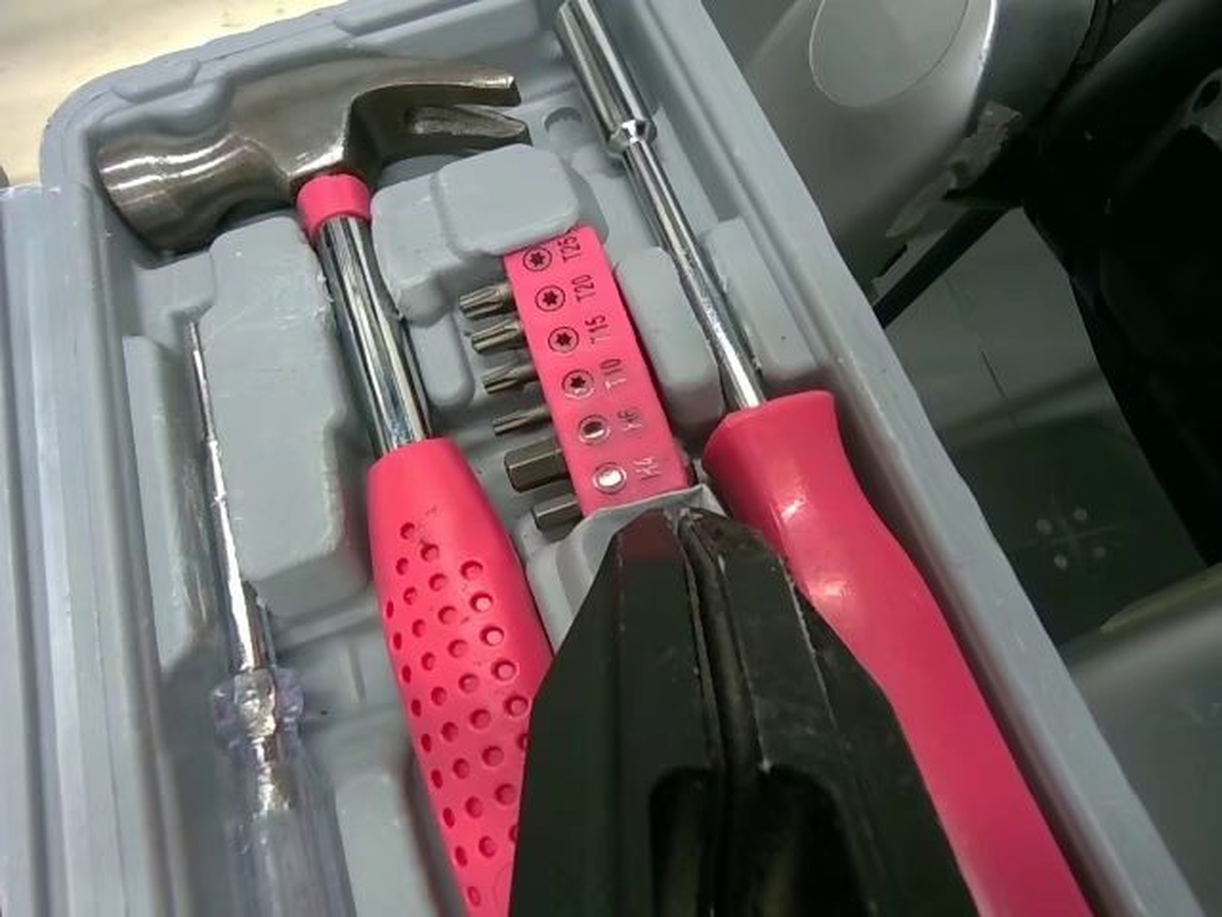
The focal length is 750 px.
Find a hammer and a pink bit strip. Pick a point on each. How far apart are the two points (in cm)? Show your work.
Hammer: at (380, 381), depth ≈ 11.4 cm
Pink bit strip: at (569, 354), depth ≈ 11.3 cm
Gap across the image ≈ 2.9 cm
Depth gap = 11.4 − 11.3 = 0.1 cm
Distance = √(gap across the image² + depth gap²) = √(2.9² + 0.1²) = 2.9 cm
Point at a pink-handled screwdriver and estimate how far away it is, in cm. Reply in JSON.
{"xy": [860, 575], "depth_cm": 9.5}
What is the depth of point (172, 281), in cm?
12.1
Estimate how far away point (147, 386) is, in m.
0.111
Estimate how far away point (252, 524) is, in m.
0.105
